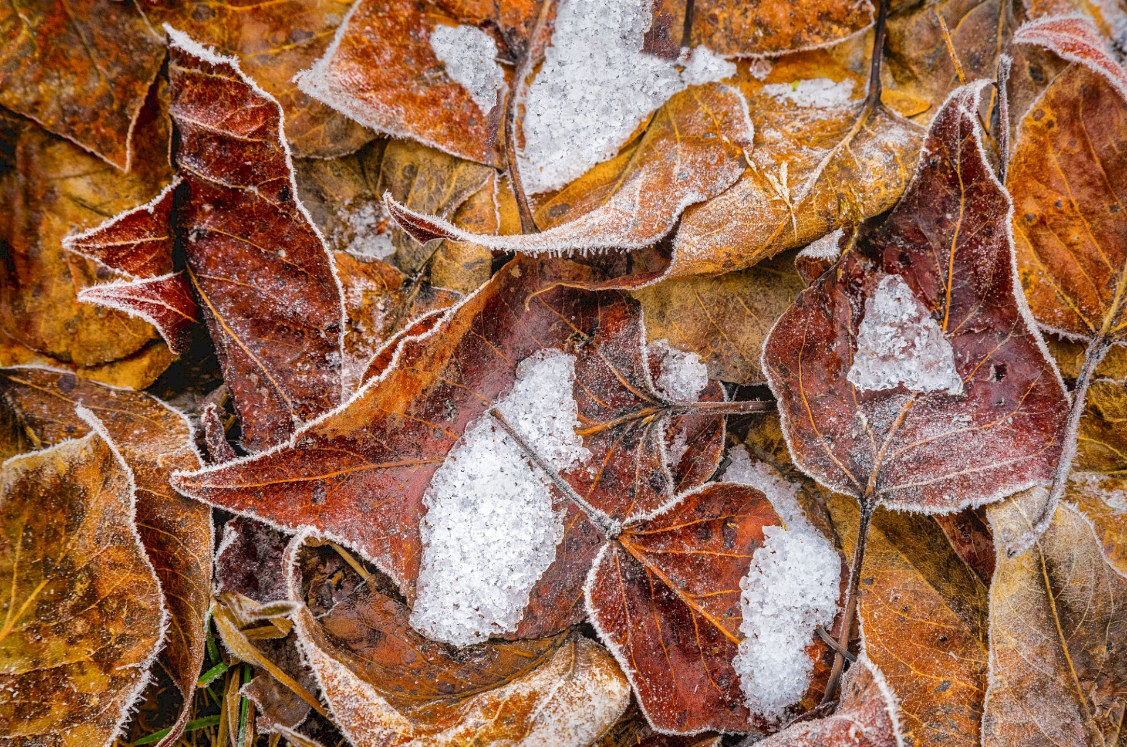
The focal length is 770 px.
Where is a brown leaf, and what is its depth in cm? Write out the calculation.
Location: (962, 318)
Edge pixels: (904, 507), (962, 88)
Apparent size = √((962 − 904)² + (507 − 88)²) = 423 px
Physical size ≈ 5.9 cm
Depth = focal length × physical size / apparent size = 770 × 5.9 / 423 = 10.7 cm
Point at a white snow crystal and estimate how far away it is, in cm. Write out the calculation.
Location: (496, 508)
Edge pixels: (446, 641), (557, 351)
Apparent size = √((557 − 446)² + (641 − 351)²) = 311 px
Physical size ≈ 4.6 cm
Depth = focal length × physical size / apparent size = 770 × 4.6 / 311 = 11.4 cm
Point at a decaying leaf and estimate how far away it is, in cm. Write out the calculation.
Location: (257, 250)
Edge pixels: (186, 37), (297, 422)
Apparent size = √((297 − 186)² + (422 − 37)²) = 401 px
Physical size ≈ 6.0 cm
Depth = focal length × physical size / apparent size = 770 × 6.0 / 401 = 11.5 cm
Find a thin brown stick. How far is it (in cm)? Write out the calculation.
Location: (849, 602)
Edge pixels: (829, 701), (867, 503)
Apparent size = √((867 − 829)² + (701 − 503)²) = 202 px
Physical size ≈ 3.0 cm
Depth = focal length × physical size / apparent size = 770 × 3.0 / 202 = 11.4 cm
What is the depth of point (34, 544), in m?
0.108
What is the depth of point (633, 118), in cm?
12.3
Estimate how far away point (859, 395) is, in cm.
11.0
